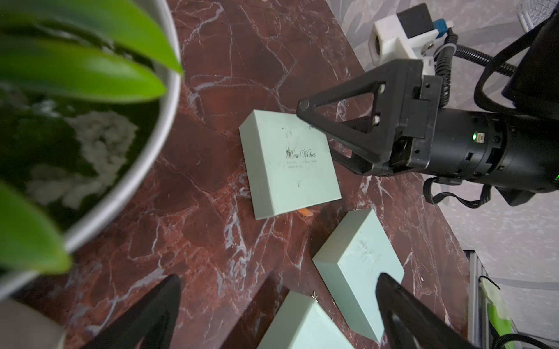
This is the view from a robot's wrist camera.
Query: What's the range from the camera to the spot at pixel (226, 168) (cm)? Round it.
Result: 19 centimetres
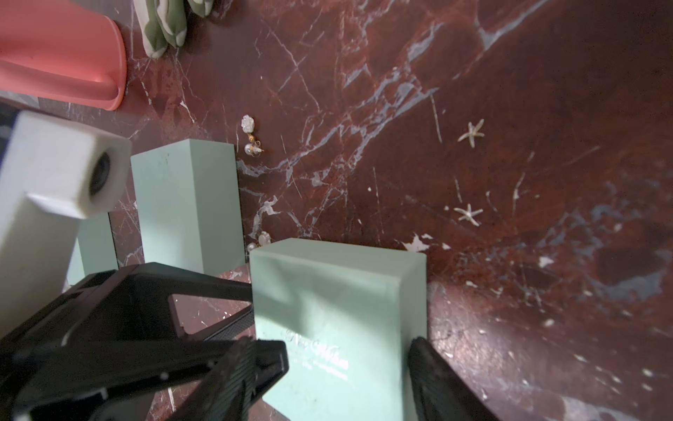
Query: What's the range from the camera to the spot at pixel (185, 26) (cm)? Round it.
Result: 19 centimetres
